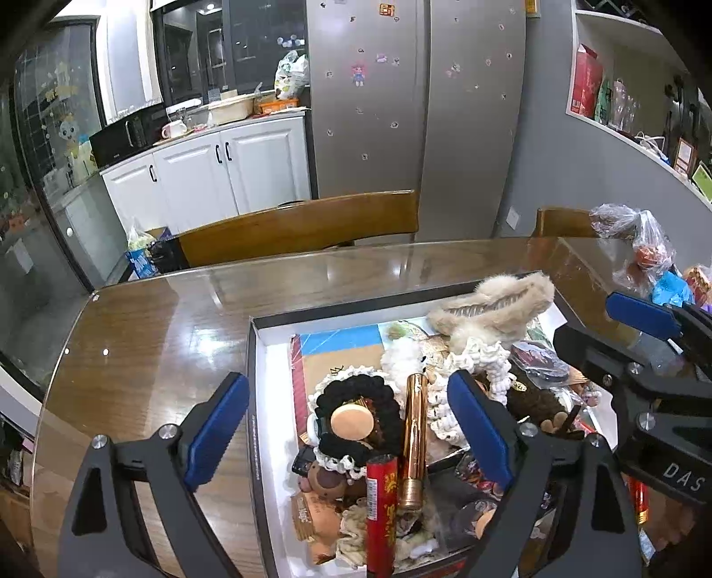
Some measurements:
Camera distance of pixel (x=331, y=347) in cm?
Answer:
Estimated at 23.5 cm.
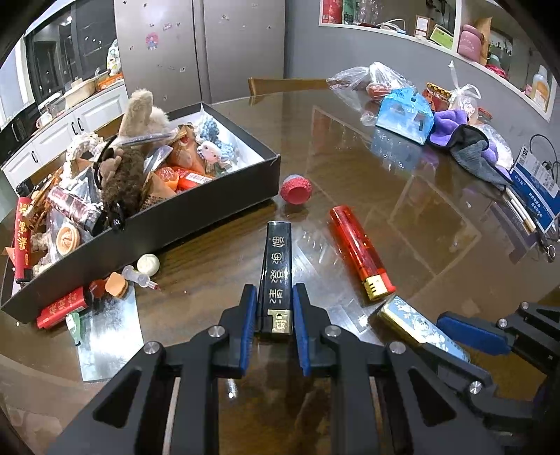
Camera distance of pixel (x=297, y=167) in cm?
Answer:
Estimated at 22.5 cm.
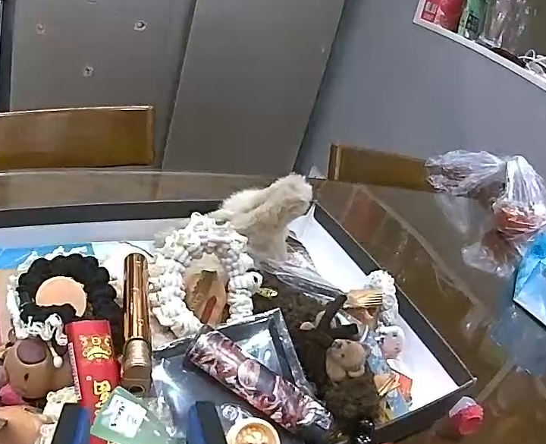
Camera distance of pixel (x=49, y=395) in cm?
Answer:
Estimated at 16.2 cm.
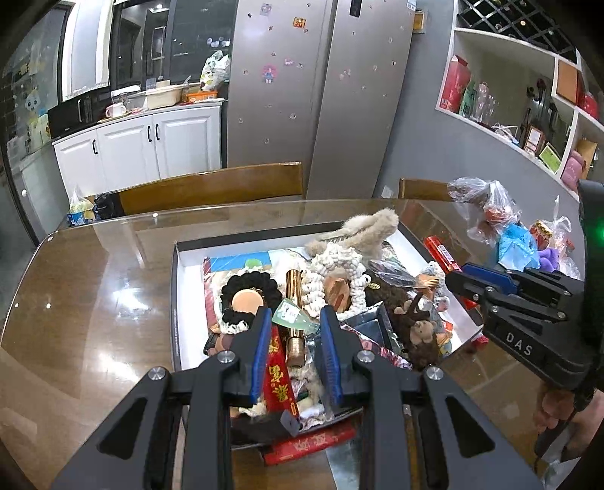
Camera distance of pixel (x=121, y=196) in cm?
Answer:
Estimated at 35.9 cm.
